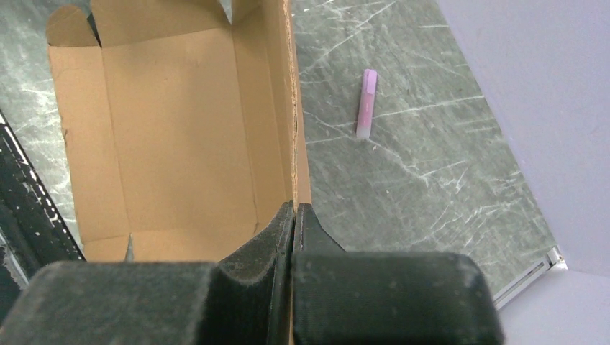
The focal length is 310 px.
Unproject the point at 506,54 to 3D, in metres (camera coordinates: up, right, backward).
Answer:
(0.199, 0.334, -0.526)

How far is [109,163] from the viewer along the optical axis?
1.331 ft

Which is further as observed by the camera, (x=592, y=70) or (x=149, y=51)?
(x=592, y=70)

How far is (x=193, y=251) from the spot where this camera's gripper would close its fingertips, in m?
0.294

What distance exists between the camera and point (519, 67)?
518 millimetres

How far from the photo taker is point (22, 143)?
0.407 m

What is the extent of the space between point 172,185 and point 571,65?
58.7 cm

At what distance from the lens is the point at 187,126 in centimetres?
39.4

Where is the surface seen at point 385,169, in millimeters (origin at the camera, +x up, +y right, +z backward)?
(2, 126, -530)

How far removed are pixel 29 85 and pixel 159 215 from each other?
253 mm

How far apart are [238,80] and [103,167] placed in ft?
0.700

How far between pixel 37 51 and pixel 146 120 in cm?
19.0

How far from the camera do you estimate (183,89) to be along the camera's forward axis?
0.390m

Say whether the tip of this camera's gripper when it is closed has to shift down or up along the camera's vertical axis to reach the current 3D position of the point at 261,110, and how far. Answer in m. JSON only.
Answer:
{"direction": "up", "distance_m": 0.093}

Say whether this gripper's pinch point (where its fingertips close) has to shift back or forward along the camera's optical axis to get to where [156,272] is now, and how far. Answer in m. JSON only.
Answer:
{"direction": "back", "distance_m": 0.116}

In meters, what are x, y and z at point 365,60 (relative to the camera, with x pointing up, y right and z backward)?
(0.191, 0.095, -0.539)

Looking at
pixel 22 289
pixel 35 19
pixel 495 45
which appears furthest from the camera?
pixel 495 45

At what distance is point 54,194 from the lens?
0.410 metres

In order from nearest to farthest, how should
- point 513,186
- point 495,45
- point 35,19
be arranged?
point 35,19, point 495,45, point 513,186

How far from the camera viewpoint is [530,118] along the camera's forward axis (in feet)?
1.779

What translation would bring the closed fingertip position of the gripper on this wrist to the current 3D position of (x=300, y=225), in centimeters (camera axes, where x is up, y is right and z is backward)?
(0.0, 0.2, 4.0)

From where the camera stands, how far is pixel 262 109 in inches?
15.10

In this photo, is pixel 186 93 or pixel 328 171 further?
pixel 328 171

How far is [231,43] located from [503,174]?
533 millimetres

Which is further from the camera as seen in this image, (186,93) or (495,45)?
(495,45)

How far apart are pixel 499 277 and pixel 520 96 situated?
0.326 metres

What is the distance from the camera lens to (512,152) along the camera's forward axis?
599 millimetres
